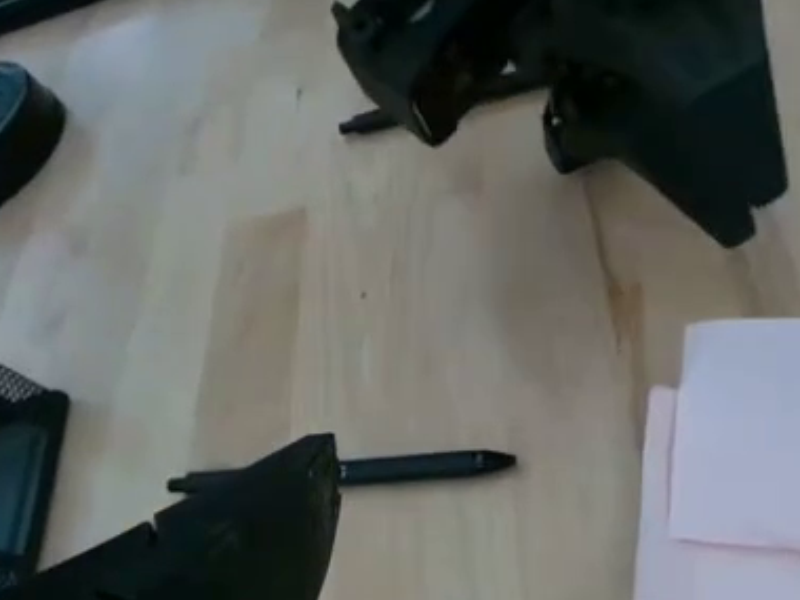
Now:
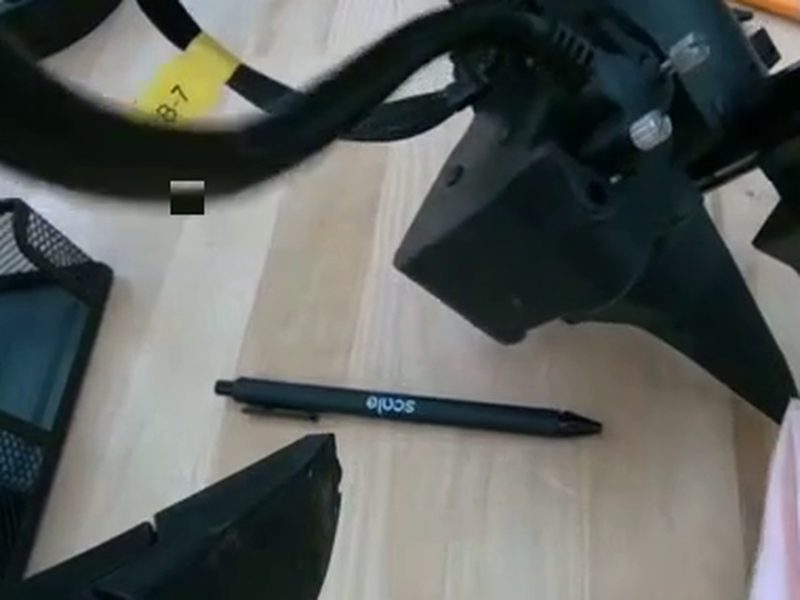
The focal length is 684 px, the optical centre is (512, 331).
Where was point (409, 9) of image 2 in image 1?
[311, 108]
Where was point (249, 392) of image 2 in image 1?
[199, 485]
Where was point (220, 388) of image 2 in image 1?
[172, 486]
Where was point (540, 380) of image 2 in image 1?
[458, 426]
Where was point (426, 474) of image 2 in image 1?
[365, 533]
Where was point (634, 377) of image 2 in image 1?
[542, 408]
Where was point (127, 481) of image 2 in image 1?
hidden
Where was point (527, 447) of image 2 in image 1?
[453, 491]
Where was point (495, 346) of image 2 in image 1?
[415, 402]
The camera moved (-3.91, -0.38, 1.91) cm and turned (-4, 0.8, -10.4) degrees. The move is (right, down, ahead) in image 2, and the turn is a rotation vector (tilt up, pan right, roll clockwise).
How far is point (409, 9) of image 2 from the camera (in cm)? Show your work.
Match in image 1: (311, 108)
Lens distortion: small
Without the rotation = (311, 108) rotated by (4, -0.8, 10.4) degrees = (344, 18)
Shift in x = 344 − 409 = -65 px
Pixels from centre = 344 − 512 = -168 px
Depth = (focal length × move right − pixels from centre × move ahead) / shift = (684 × (-3.91) − (-168) × 1.91) / (-65) = (-2674.44 − (-320.88)) / (-65) = -2353.56 / (-65) = 36.2 cm
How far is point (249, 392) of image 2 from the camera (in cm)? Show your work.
Match in image 1: (199, 485)
Lens distortion: small
Without the rotation = (199, 485) rotated by (4, -0.8, 10.4) degrees = (172, 377)
Shift in x = 172 − 249 = -77 px
Pixels from centre = 172 − 512 = -340 px
Depth = (focal length × move right − pixels from centre × move ahead) / shift = (684 × (-3.91) − (-340) × 1.91) / (-77) = (-2674.44 − (-649.4)) / (-77) = -2025.04 / (-77) = 26.3 cm
